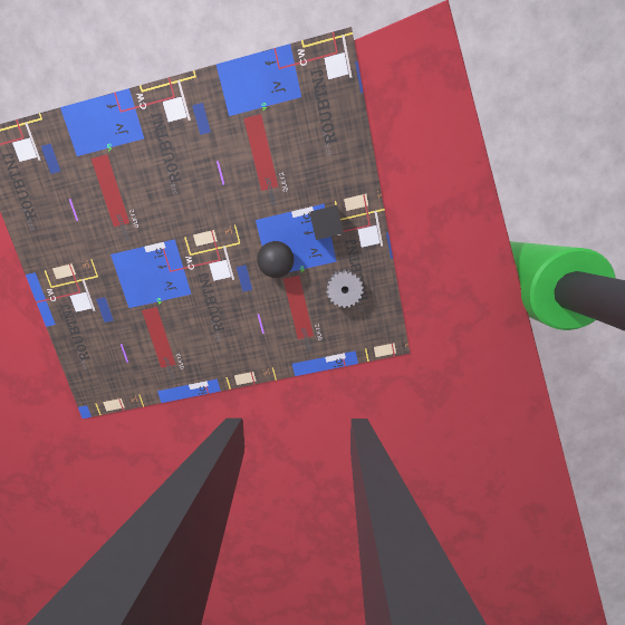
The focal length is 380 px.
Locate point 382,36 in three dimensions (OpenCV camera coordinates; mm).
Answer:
(69, -275, 375)

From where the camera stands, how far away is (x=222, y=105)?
0.393 metres

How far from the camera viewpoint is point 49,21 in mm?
1123

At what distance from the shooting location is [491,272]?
0.425 metres

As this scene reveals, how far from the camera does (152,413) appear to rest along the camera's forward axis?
0.480 m

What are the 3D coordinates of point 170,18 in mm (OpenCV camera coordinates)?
(-419, -866, 1110)

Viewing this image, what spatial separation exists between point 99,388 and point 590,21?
1.530m

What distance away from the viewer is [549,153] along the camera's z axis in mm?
1157

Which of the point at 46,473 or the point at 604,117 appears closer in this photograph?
the point at 46,473

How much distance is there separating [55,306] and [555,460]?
643 millimetres

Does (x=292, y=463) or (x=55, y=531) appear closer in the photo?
(x=292, y=463)

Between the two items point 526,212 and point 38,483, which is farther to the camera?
point 526,212

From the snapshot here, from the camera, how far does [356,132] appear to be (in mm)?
394

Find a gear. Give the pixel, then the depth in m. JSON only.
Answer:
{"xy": [345, 294], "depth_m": 0.410}

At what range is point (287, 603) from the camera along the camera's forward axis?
542mm

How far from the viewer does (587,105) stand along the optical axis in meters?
1.123

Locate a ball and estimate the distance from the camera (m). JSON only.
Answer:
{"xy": [275, 259], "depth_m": 0.388}

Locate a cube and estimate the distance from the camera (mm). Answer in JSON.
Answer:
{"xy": [326, 222], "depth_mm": 388}

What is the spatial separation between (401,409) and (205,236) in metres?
0.311

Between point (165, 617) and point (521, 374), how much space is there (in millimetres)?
471
